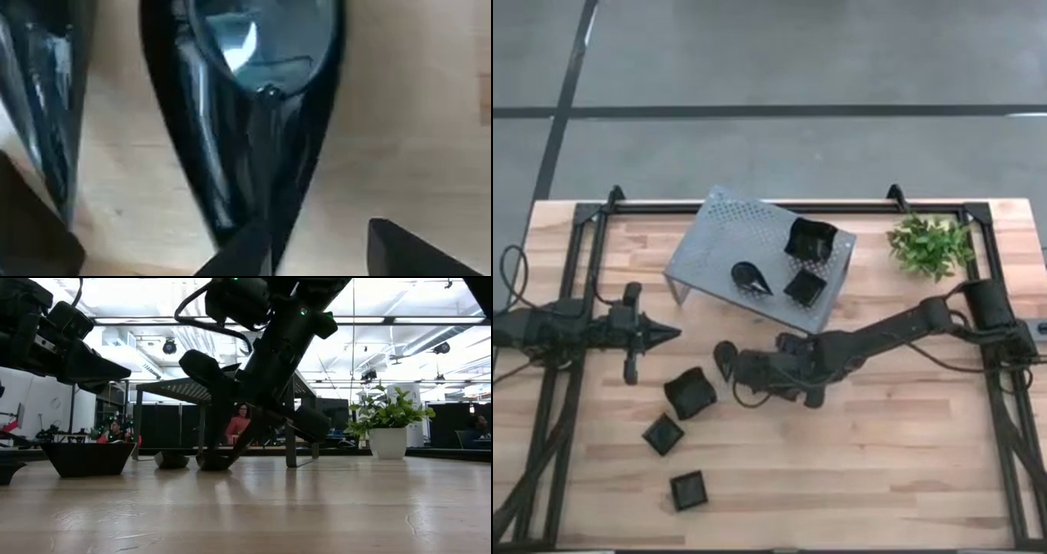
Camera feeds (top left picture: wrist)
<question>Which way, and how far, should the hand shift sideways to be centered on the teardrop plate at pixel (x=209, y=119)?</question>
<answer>Left 28 mm</answer>
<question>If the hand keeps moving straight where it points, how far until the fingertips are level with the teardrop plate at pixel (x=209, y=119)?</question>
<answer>17 mm</answer>
